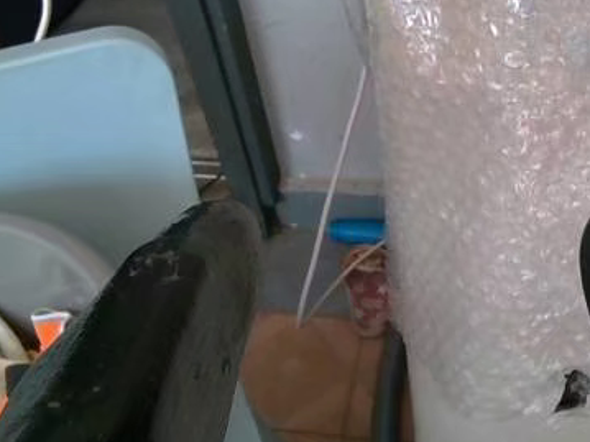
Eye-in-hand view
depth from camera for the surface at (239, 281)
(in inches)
The surface at (239, 281) has a depth from the camera of 3.7 inches.

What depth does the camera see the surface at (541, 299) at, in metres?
The camera is separated from the surface at (541, 299) by 0.311 metres.

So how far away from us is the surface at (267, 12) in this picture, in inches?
In this image, the depth of the surface at (267, 12) is roughly 36.0 inches.

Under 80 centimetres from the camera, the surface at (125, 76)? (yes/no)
Yes.

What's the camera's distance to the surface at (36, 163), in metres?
From the lens, the surface at (36, 163) is about 0.478 metres away.

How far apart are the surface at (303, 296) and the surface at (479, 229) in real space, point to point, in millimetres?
The distance of the surface at (303, 296) from the surface at (479, 229) is about 754 millimetres.

